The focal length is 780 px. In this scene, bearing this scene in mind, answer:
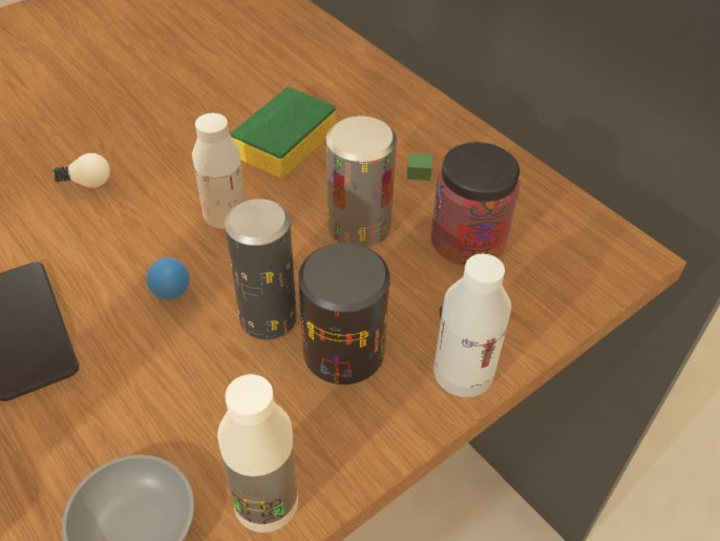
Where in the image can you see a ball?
(167,278)

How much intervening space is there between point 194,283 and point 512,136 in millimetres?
562

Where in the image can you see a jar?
[474, 202]

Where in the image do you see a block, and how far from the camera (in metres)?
[419, 166], 0.853 metres

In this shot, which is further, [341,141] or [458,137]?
[458,137]

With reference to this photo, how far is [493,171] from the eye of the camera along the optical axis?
0.718 metres

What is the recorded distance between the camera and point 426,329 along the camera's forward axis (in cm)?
72.6

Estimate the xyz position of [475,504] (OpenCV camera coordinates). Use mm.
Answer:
(240, 483, 1605)

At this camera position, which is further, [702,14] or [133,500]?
[702,14]

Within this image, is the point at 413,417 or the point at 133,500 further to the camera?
the point at 413,417

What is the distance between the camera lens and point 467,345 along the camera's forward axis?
622 millimetres

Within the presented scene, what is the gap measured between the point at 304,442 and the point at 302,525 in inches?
2.80

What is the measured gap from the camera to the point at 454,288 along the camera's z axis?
0.616 m

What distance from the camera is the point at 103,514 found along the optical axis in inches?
23.50

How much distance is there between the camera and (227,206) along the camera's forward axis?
0.787 m

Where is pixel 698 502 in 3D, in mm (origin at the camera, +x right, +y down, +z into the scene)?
(706, 483, 1616)

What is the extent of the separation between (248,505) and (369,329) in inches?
6.51

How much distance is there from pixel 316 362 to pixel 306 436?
0.062 m

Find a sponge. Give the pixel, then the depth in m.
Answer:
(284, 131), 0.862 m

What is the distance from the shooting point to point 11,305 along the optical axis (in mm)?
726

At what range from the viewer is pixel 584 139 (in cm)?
100.9
